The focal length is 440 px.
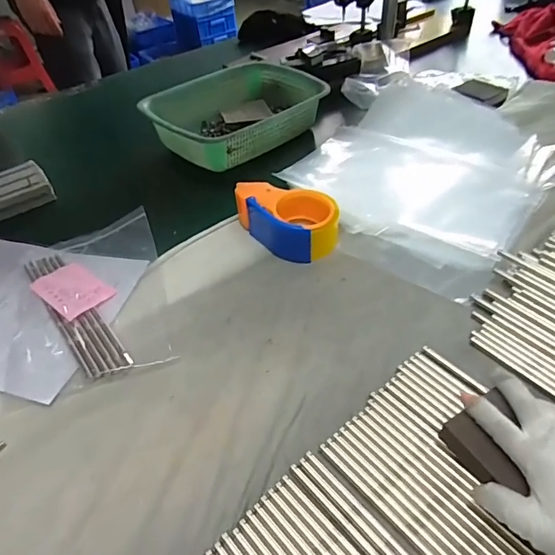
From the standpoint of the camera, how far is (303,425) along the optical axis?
15.86 inches

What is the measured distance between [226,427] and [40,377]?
0.211m

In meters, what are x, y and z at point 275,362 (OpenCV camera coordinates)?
(-0.002, 0.089, 0.456)

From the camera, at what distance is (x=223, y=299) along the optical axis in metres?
0.535

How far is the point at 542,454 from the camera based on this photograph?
31.4 centimetres

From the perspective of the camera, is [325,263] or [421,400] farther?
[325,263]

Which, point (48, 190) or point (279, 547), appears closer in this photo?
point (279, 547)

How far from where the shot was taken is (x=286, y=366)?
1.479 feet

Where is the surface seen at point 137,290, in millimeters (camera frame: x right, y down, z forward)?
(-174, 16, 547)

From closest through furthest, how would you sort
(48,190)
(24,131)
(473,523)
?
(473,523) → (48,190) → (24,131)

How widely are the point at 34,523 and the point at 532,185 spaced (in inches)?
28.86

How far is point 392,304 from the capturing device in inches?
19.64

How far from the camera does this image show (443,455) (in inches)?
14.59

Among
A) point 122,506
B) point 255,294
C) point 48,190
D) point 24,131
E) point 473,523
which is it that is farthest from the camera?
point 24,131

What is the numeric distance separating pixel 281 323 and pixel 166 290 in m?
0.151

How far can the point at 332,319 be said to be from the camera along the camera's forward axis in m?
0.487

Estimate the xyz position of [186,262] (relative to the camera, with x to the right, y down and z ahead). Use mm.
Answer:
(-119, -20, 574)

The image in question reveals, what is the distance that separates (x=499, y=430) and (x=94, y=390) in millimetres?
380

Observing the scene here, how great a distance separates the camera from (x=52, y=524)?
367 millimetres

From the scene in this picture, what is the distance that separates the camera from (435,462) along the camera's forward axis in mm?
368

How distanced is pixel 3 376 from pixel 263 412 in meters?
0.284

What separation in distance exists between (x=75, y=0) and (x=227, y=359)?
181.3 centimetres

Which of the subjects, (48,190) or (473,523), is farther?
(48,190)
